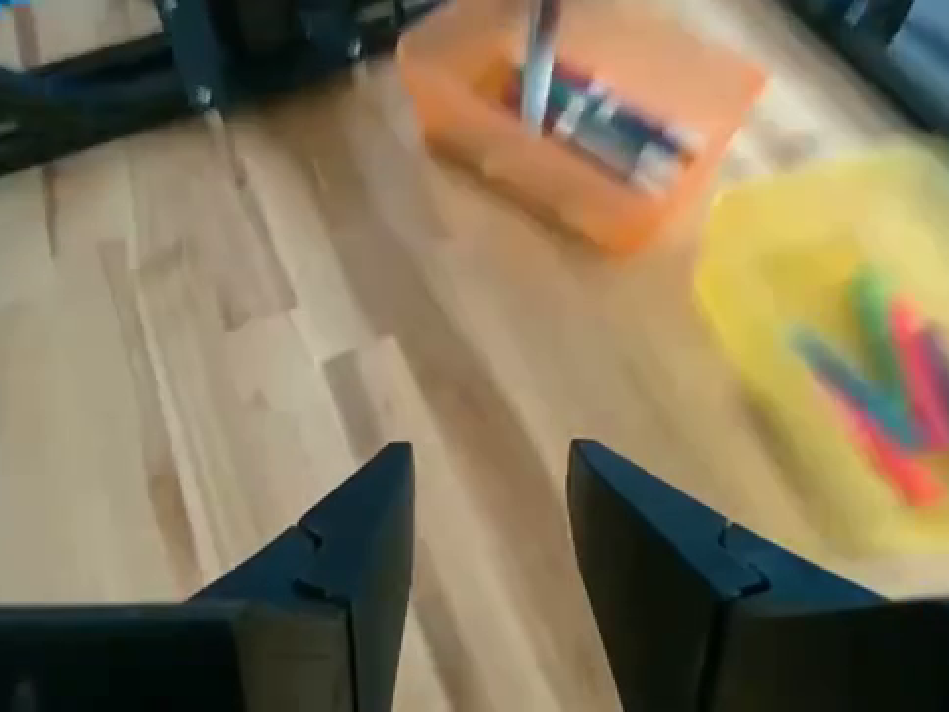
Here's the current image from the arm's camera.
1. If the next step is grabbing the orange marker near (910,477), which way, right or left in the camera image, should the gripper head?
Right.
2. Which half of the picture would contain the yellow bin near (888,208), left or right, after a flip that keeps the top and bottom edges where they are?
Left.
3. Swiping the orange marker near (910,477) toward the gripper: left or right, from the camera's view?
Left.
